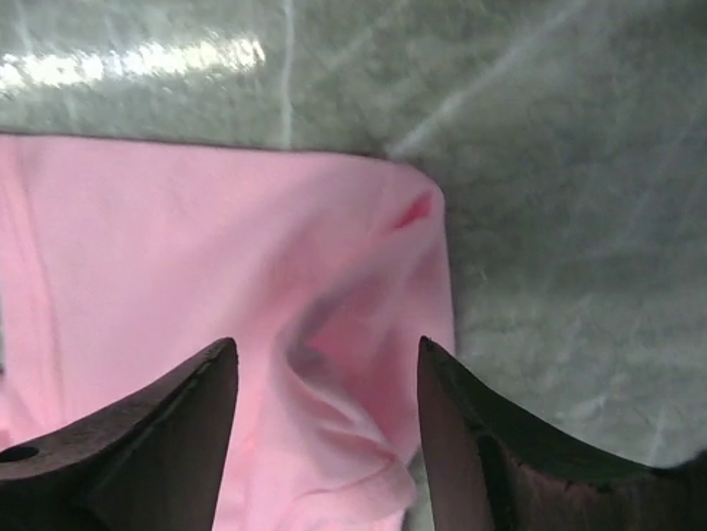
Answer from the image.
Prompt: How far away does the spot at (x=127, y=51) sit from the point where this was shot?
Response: Maybe 159 mm.

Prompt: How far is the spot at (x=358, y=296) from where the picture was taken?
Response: 169 mm, roughly.

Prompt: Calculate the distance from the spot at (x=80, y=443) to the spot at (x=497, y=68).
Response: About 135 mm.

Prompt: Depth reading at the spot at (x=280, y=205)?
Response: Its depth is about 173 mm.

